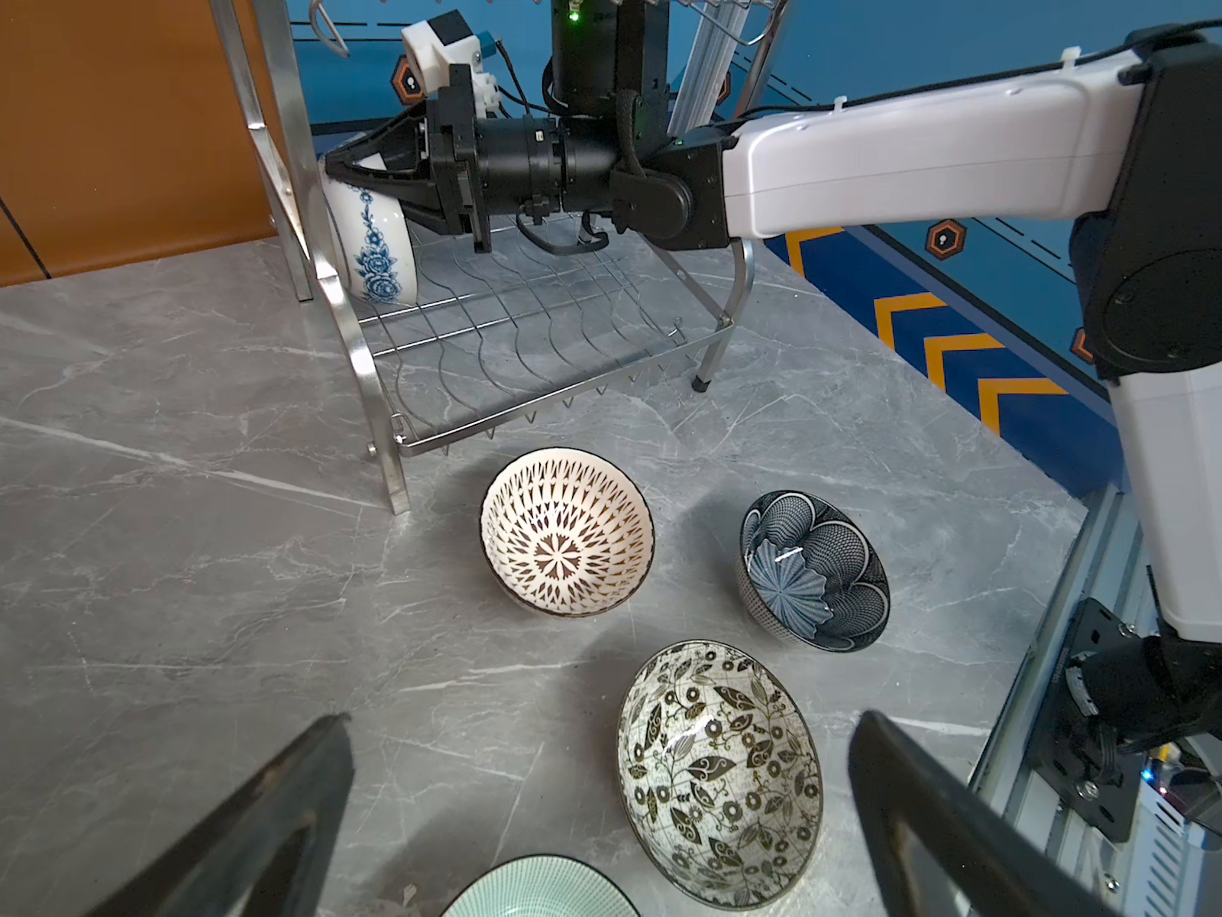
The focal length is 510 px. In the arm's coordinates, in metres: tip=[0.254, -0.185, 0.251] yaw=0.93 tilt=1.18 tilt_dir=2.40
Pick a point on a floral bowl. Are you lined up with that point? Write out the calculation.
Floral bowl: pixel (714, 746)
Going straight down, the gripper lands at: (495, 849)
Error right in the picture ≈ 0.127 m
Error up in the picture ≈ 0.049 m
Picture right, in the arm's axes = (cos(yaw), sin(yaw)) = (cos(0.93), sin(0.93)) = (0.598, 0.802)
Picture up, in the arm's axes = (-sin(yaw), cos(yaw)) = (-0.802, 0.598)
Move = error right · picture right + error up · picture up = 0.127 · (0.598, 0.802) + 0.049 · (-0.802, 0.598) = (0.037, 0.131) m
Goal = tip + move = (0.254, -0.185) + (0.037, 0.131) = (0.291, -0.054) m
Distance to move = √(0.037² + 0.131²) = 0.136 m
Lined up (within 0.02 m)? 0.136 ≥ 0.02, so no
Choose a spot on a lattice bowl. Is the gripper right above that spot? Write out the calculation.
Lattice bowl: pixel (567, 513)
Going straight down, the gripper lands at: (495, 849)
Error right in the picture ≈ 0.025 m
Error up in the picture ≈ 0.187 m
Picture right, in the arm's axes = (cos(yaw), sin(yaw)) = (cos(0.93), sin(0.93)) = (0.598, 0.802)
Picture up, in the arm's axes = (-sin(yaw), cos(yaw)) = (-0.802, 0.598)
Move = error right · picture right + error up · picture up = 0.025 · (0.598, 0.802) + 0.187 · (-0.802, 0.598) = (-0.135, 0.132) m
Goal = tip + move = (0.254, -0.185) + (-0.135, 0.132) = (0.119, -0.053) m
Distance to move = √((-0.135)² + 0.132²) = 0.189 m
Lined up (within 0.02 m)? 0.189 ≥ 0.02, so no
